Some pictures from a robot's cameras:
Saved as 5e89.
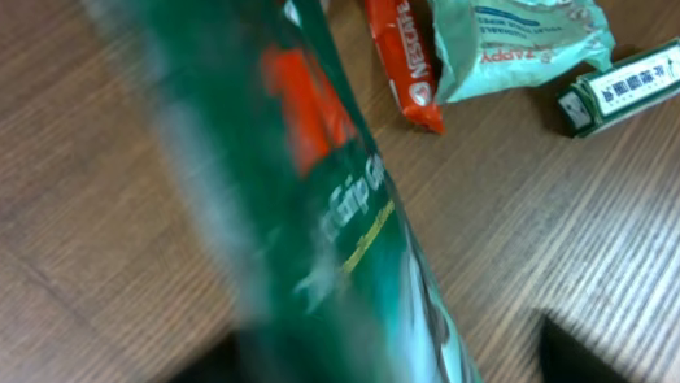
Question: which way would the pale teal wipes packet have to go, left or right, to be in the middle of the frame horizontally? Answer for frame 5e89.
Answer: Left.

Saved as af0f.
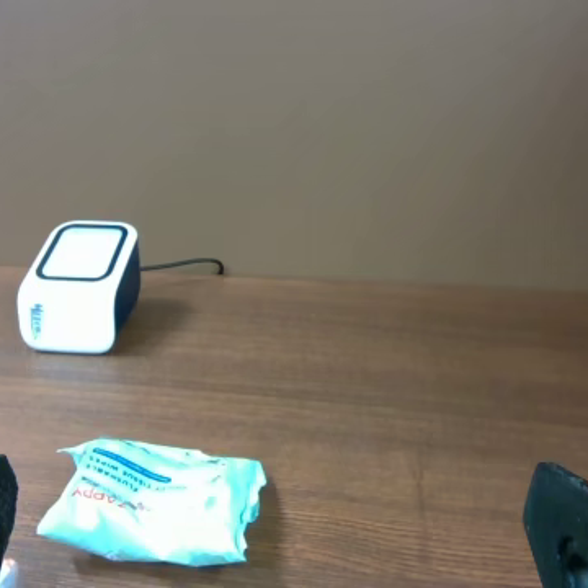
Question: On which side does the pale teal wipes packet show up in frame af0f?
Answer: Left.

